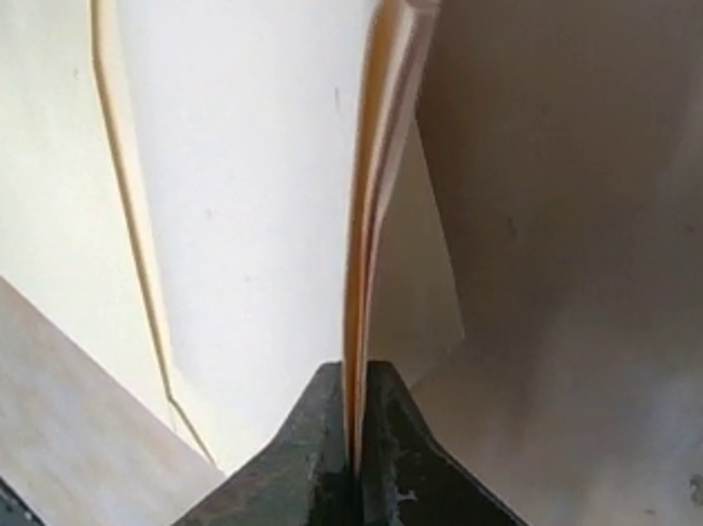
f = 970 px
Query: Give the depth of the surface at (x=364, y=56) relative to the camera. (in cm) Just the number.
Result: 12.3
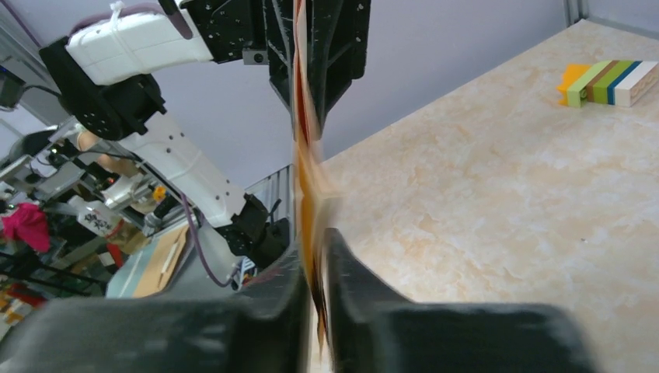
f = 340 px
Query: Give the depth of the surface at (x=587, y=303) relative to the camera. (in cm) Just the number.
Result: 34.6
